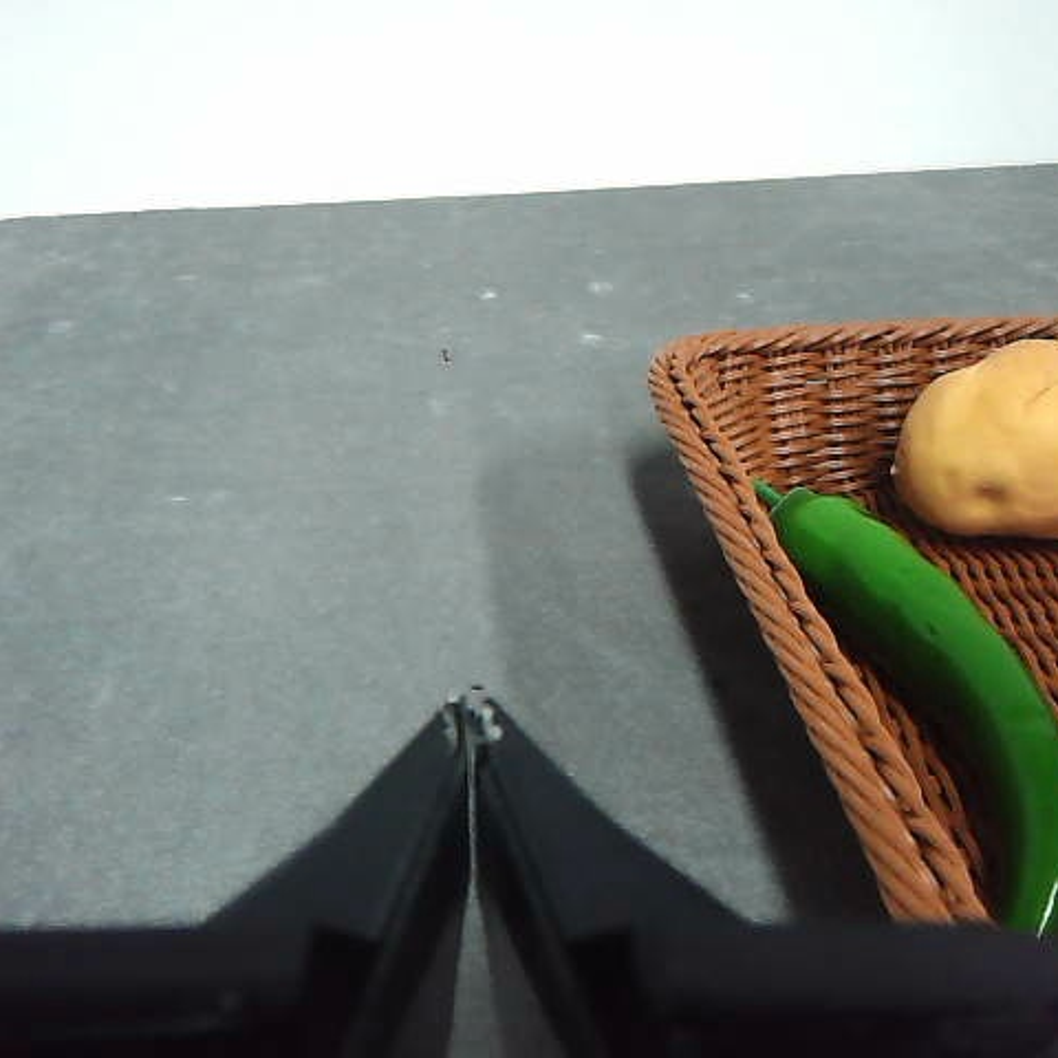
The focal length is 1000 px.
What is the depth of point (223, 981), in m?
0.053
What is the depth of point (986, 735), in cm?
24.3
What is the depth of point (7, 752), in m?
0.290
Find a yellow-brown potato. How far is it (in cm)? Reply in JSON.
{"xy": [1030, 441], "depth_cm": 30.3}
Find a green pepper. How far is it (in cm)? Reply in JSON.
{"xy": [882, 594], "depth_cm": 27.9}
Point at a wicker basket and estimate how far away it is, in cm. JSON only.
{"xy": [790, 406], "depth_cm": 37.4}
